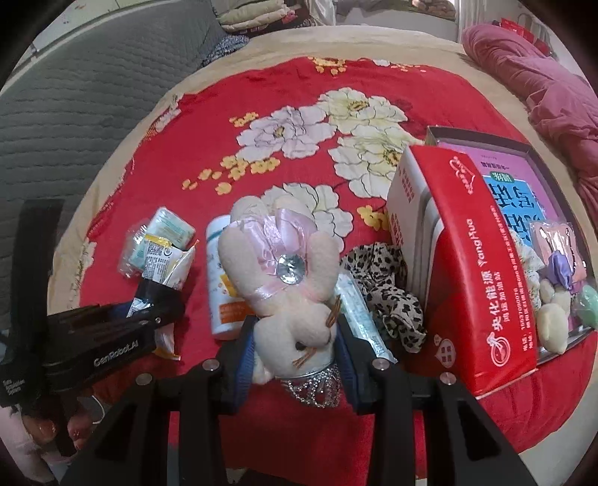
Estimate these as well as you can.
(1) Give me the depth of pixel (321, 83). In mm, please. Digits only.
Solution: 373
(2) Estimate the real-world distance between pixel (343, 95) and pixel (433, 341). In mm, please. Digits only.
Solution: 420
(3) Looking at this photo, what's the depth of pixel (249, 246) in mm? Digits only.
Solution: 101
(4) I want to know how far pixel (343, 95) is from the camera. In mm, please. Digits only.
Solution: 339
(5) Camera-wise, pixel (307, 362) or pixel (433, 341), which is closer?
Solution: pixel (307, 362)
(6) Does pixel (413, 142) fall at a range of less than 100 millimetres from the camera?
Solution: no
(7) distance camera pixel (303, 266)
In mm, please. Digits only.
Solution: 109
